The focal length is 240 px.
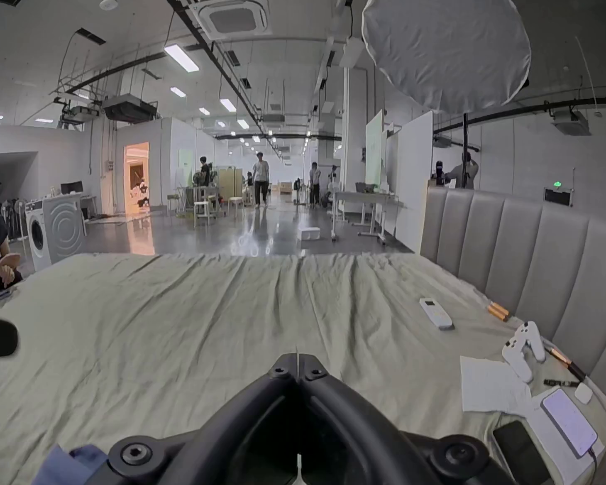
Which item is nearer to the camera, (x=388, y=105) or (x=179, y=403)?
(x=179, y=403)

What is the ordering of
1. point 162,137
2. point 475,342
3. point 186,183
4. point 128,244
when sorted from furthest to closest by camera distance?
point 186,183, point 162,137, point 128,244, point 475,342

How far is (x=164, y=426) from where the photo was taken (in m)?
0.23

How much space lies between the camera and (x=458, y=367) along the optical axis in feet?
1.18

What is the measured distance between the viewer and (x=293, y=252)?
2838 mm

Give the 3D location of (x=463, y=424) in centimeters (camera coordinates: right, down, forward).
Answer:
(25.3, 27.6, 23.3)

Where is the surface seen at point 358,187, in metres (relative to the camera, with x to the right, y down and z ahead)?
(0.915, -0.915, 3.746)

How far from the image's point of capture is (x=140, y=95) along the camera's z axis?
16.328 ft

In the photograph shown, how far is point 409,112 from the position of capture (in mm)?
5727

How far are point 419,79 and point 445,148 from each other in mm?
9111

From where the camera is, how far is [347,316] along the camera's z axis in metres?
0.56

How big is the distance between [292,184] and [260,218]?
7.781 feet

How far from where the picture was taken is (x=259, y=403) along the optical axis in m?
0.07

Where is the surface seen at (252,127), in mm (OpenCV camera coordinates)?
(-1637, -3838, 7147)

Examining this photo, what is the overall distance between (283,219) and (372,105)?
12.458ft

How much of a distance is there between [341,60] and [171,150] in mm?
5198

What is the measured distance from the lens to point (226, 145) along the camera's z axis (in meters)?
6.92

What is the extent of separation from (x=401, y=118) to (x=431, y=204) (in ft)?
20.36

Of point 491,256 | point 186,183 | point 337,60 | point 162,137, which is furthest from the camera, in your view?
point 186,183

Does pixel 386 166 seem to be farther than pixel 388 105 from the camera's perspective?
No

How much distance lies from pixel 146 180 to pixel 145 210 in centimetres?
97.8

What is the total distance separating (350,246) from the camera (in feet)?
10.57

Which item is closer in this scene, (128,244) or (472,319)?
(472,319)
